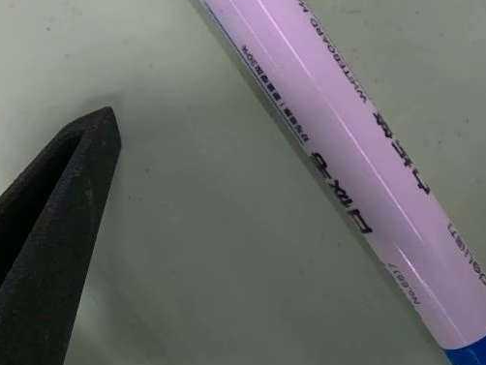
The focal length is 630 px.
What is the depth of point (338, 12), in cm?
12.8
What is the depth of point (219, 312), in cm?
13.1
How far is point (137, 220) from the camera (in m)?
0.129
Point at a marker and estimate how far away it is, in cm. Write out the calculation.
Location: (318, 106)
Edges: (336, 198), (405, 152)
Size in pixels = sqrt((405 - 336)^2 + (198 - 152)^2) = 83 px
Real size ≈ 1.6 cm
Distance = focal length * real size / size in pixels = 630 * 1.6 / 83 = 12.1 cm
